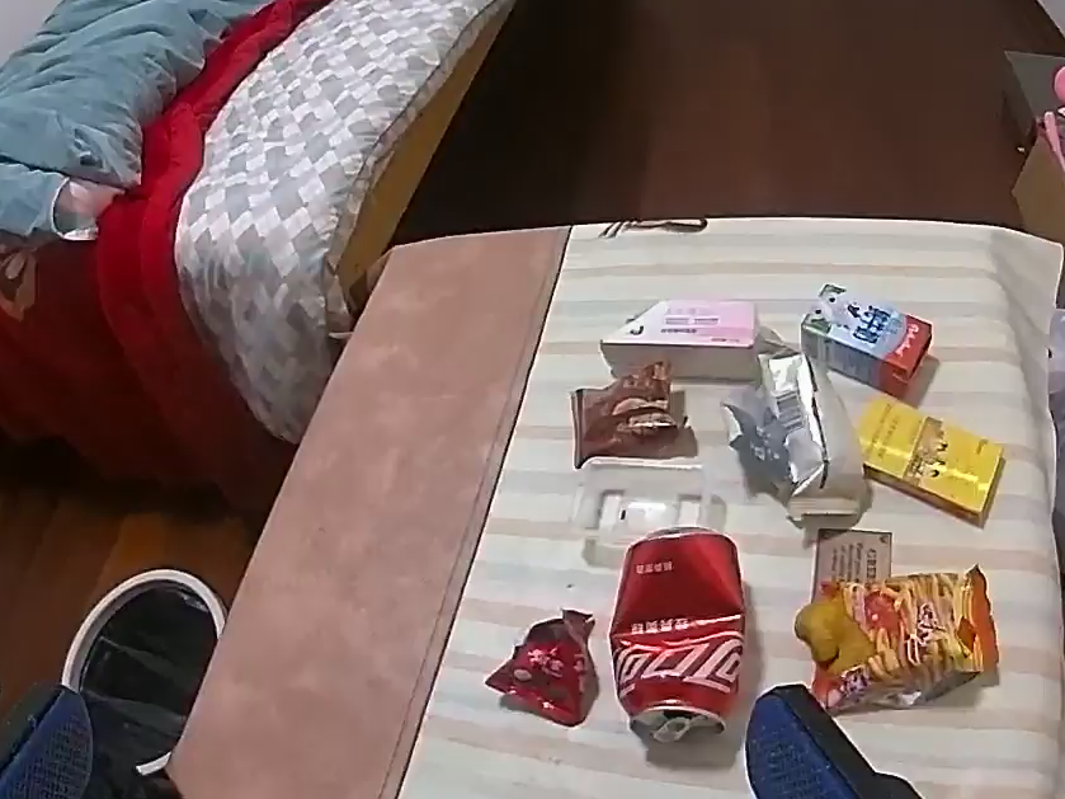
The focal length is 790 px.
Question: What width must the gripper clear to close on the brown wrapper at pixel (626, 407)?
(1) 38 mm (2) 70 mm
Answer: 2

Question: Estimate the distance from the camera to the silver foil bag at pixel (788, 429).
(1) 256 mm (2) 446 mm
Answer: 2

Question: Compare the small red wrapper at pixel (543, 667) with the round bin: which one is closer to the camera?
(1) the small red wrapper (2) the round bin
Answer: 1

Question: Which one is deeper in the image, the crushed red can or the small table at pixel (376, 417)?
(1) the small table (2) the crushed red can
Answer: 1

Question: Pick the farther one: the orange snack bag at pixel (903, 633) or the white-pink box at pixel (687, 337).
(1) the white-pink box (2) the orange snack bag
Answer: 1

